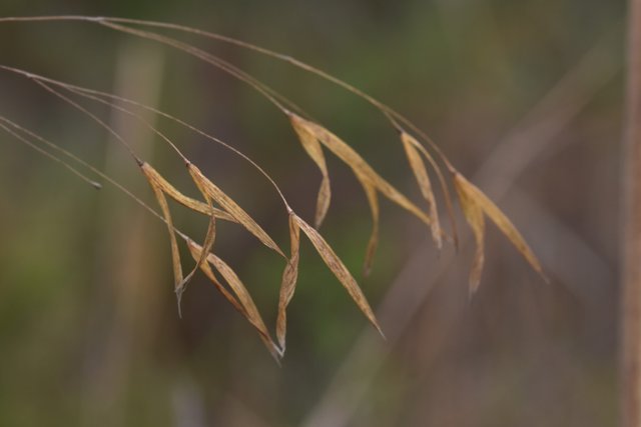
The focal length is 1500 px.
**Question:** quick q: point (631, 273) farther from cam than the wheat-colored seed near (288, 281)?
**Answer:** Yes

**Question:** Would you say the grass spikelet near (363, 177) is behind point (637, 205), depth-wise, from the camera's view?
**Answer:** No

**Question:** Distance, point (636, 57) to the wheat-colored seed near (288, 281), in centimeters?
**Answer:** 5.3 cm

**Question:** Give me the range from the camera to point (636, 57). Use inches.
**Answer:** 5.4 in

